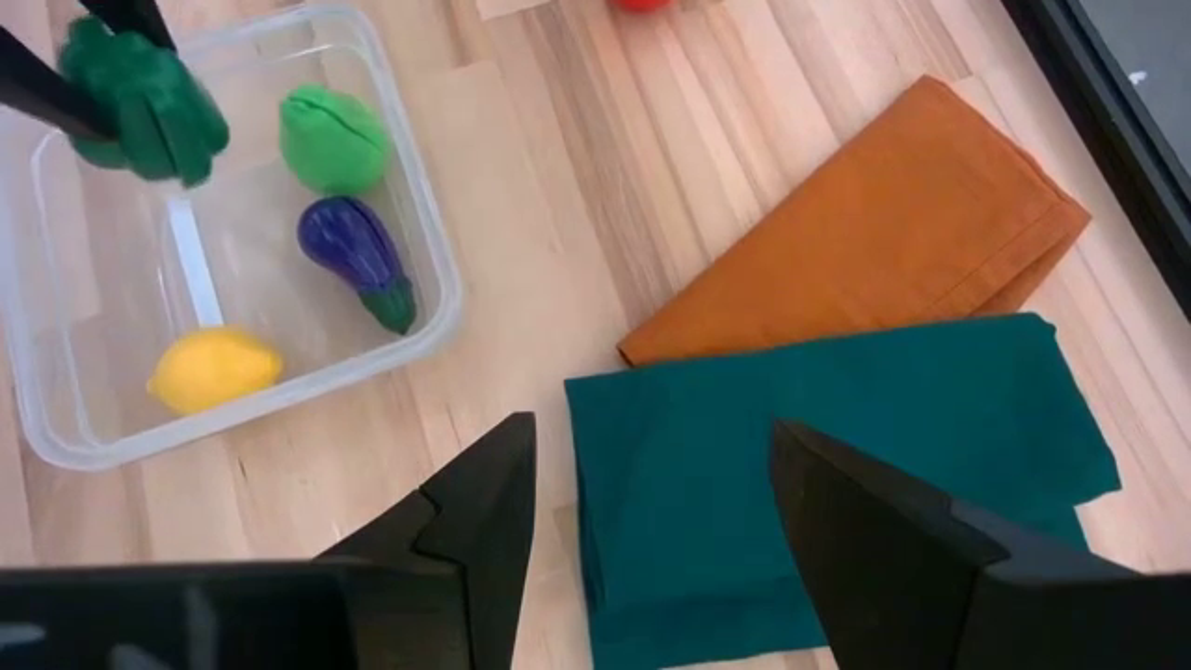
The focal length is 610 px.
[INFO] the purple eggplant span: 0.06 meters
[INFO] the purple eggplant width: 0.03 meters
[INFO] dist the dark green cloth @ (950, 397) to the purple eggplant @ (345, 241): 0.29 meters
[INFO] camera-to-yellow lemon distance: 0.25 meters
[INFO] depth to the purple eggplant: 0.28 meters
